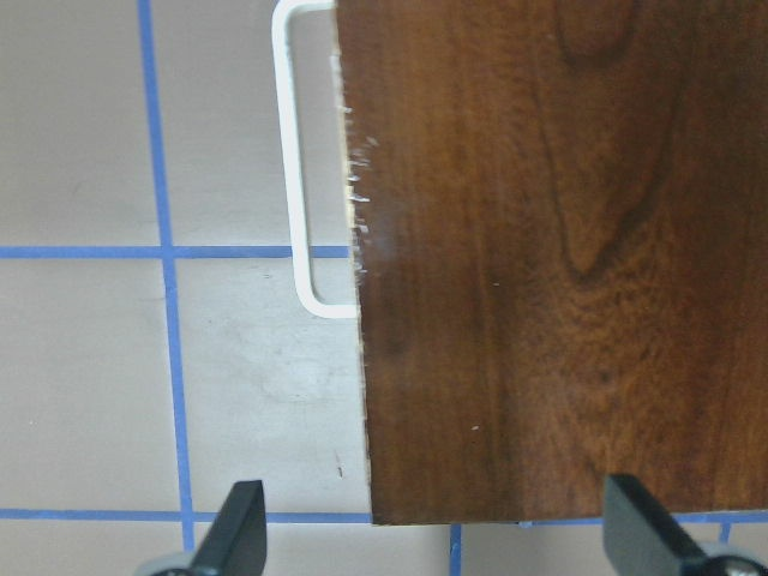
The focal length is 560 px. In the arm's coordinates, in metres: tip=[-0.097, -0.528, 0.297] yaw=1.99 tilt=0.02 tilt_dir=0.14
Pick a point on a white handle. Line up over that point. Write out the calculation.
White handle: pixel (303, 279)
Spot straight below the gripper: (417, 389)
Gap right in the picture ≈ -0.058 m
Gap up in the picture ≈ 0.046 m
Picture right, in the arm's axes = (cos(yaw), sin(yaw)) = (cos(1.99), sin(1.99)) = (-0.407, 0.913)
Picture up, in the arm's axes = (-sin(yaw), cos(yaw)) = (-0.913, -0.407)
Move = gap right × picture right + gap up × picture up = -0.058 × (-0.407, 0.913) + 0.046 × (-0.913, -0.407) = (-0.018, -0.072) m
Target = tip + move = (-0.097, -0.528) + (-0.018, -0.072) = (-0.115, -0.600) m
Length of the move = √((-0.018)² + (-0.072)²) = 0.074 m
Lined up before the move (within 0.02 m)? 0.074 ≥ 0.02, so no
